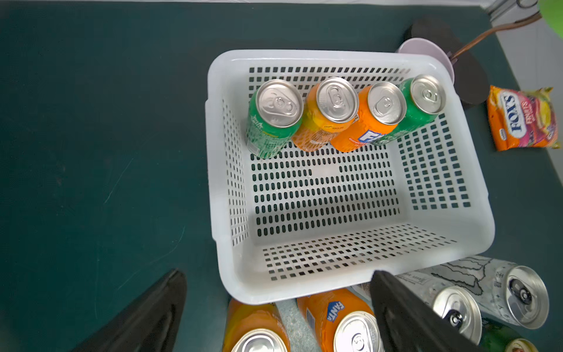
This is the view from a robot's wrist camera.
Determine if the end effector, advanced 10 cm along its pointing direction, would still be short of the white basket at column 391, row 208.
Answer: yep
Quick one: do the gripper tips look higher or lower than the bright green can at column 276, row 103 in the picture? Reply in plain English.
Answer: In the picture, the gripper tips appear lower than the bright green can at column 276, row 103.
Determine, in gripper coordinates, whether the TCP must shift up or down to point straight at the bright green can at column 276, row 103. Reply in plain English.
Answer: For pointing at the bright green can at column 276, row 103, the required vertical shift in the tool frame is up.
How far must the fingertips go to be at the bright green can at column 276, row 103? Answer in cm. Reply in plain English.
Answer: Measured from the fingertips, the bright green can at column 276, row 103 is 16.8 cm away.
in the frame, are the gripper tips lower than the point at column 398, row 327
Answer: Nope.
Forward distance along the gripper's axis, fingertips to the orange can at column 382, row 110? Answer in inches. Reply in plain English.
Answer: The forward offset of the orange can at column 382, row 110 from the gripper's fingertips along the tool axis is 7.1 in.
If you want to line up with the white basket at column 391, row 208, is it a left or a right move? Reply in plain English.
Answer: Relative to the end effector, the white basket at column 391, row 208 falls on the right.
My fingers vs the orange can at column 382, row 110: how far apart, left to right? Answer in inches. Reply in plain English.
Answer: The lateral offset of the orange can at column 382, row 110 from the gripper fingertips is 4.9 in right.
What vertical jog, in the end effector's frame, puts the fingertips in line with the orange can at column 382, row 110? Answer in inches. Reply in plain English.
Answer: The up/down offset of the orange can at column 382, row 110 from the tool axis, in the tool frame, is 1.6 in up.
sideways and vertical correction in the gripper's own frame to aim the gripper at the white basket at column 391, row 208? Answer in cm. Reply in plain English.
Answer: To line the gripper up with the white basket at column 391, row 208 in its own frame, it should move 19.5 cm right and 11.9 cm down.
